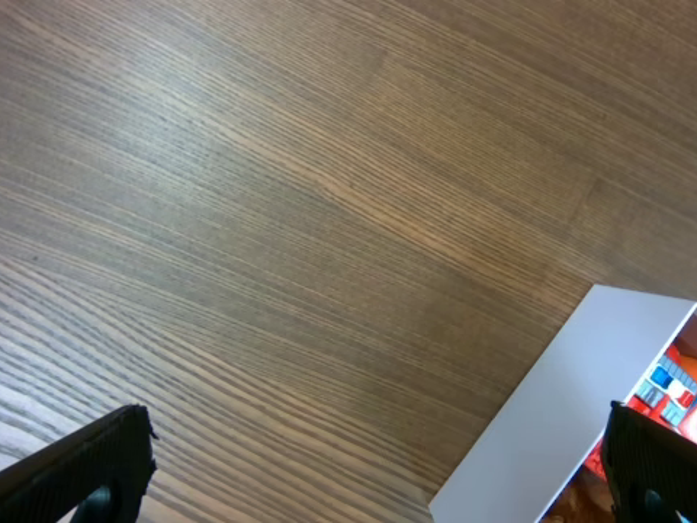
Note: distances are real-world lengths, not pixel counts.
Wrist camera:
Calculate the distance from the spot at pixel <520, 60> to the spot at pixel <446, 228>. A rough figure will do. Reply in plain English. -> About 123mm apart.
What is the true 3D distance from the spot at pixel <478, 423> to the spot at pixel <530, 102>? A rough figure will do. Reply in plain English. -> 218mm or so.
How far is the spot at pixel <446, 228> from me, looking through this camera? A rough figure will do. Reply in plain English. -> I'd say 306mm.
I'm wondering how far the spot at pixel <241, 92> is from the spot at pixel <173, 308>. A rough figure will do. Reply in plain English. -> It comes to 141mm.
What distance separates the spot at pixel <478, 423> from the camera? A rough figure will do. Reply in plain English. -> I'd estimate 313mm.
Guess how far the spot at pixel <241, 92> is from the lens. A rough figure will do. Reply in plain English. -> 296mm from the camera.
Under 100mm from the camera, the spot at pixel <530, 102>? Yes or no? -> No.
